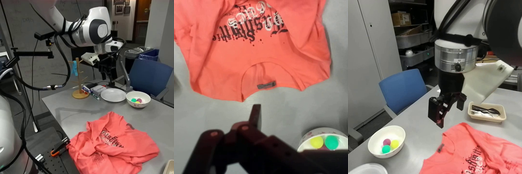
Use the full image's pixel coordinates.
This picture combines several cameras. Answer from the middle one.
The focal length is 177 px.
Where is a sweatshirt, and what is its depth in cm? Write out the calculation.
Position in the image: (268, 52)
Endpoints: (181, 51), (329, 51)
Apparent span = 329 - 181 = 148 px
Physical span ~ 37.5 cm
Depth = focal length * physical span / apparent span = 177 * 37.5 / 148 = 44.8 cm
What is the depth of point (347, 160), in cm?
8.9
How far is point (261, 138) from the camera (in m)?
0.10
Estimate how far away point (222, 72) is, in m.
0.49
